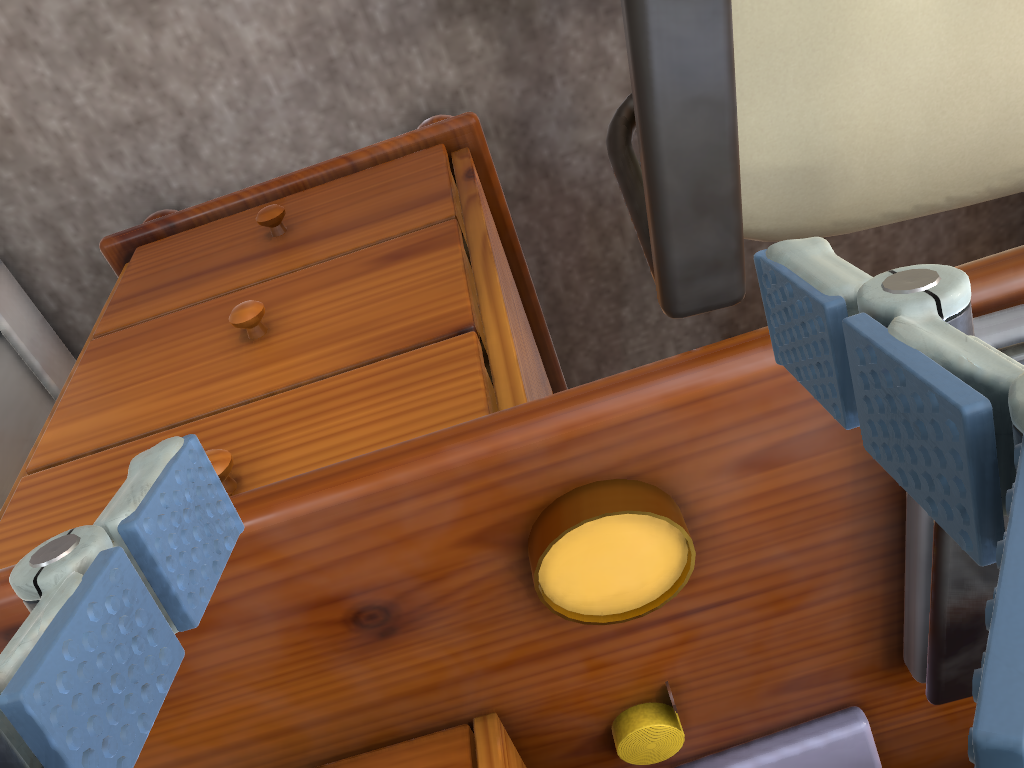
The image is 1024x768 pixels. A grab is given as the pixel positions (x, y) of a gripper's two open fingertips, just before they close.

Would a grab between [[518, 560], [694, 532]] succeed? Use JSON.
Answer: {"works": true}

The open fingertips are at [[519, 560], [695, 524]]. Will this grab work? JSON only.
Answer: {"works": true}

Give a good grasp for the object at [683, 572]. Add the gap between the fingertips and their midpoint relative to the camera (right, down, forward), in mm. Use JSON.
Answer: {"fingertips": [[521, 567], [694, 519]], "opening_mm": 90, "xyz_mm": [48, 80, 436]}

